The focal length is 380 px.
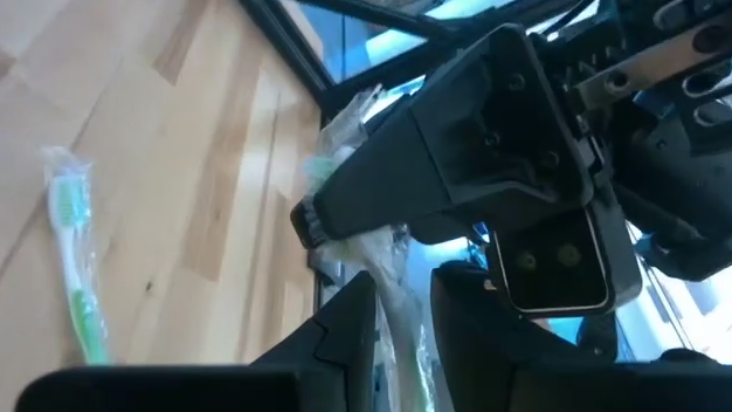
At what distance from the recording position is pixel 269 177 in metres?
0.428

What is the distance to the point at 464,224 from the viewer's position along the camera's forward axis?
14.1cm

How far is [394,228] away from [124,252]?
220 millimetres

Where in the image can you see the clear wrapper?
[391,275]

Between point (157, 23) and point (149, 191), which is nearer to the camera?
point (149, 191)

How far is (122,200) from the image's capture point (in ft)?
0.840

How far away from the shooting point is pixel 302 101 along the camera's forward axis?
1.866 ft

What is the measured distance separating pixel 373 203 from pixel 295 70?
0.529 m

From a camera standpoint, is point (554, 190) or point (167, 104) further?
point (167, 104)

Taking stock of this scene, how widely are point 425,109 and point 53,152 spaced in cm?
23.5

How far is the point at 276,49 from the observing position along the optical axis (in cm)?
54.3

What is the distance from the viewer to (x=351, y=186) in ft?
0.315

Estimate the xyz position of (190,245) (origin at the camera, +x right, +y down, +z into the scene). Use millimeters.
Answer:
(-137, 31, 297)

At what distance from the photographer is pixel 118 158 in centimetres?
26.4

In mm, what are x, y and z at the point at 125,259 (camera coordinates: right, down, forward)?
(-156, 35, 246)

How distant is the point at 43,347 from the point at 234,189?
7.82 inches

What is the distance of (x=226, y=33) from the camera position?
0.438 m

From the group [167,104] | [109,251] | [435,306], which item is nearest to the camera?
[435,306]
